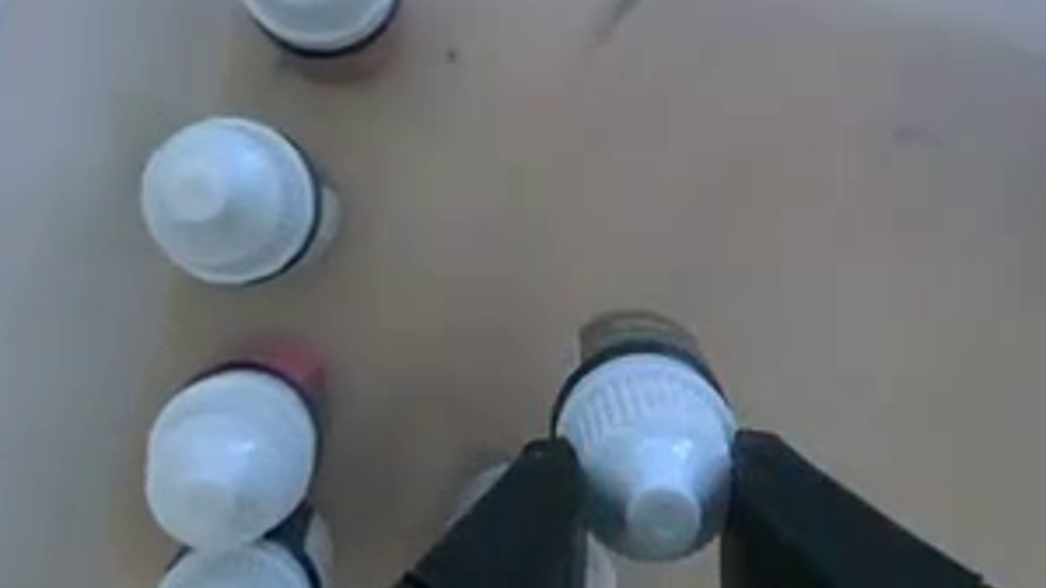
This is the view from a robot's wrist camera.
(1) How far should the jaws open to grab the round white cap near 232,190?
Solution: That'd be about 1.8 centimeters.
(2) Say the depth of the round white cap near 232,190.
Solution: The camera is 11.2 centimeters from the round white cap near 232,190.
